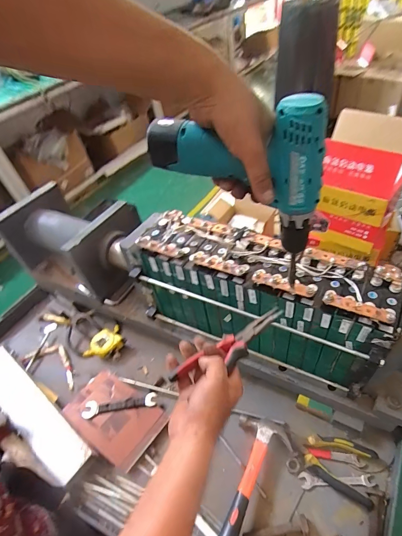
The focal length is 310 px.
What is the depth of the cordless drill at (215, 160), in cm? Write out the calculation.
Opposite edges: (292, 94), (292, 286)
Actual size parallel to the image plane ≈ 24.0 cm
Apparent size = 286 - 94 = 192 px
Distance = focal length · actual size / apparent size = 310 · 24.0 / 192 = 38.8 cm
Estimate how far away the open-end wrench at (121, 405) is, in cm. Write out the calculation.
Opposite edges: (81, 412), (157, 397)
Actual size parallel to the image plane ≈ 17.3 cm
Apparent size = √((157 - 81)² + (412 - 397)²) = 77 px
Distance = focal length · actual size / apparent size = 310 · 17.3 / 77 = 69.6 cm
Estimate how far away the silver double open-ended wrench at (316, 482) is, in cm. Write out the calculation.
Opposite edges: (298, 480), (376, 480)
Actual size parallel to the image plane ≈ 15.3 cm
Apparent size = 376 - 298 = 78 px
Distance = focal length · actual size / apparent size = 310 · 15.3 / 78 = 60.8 cm
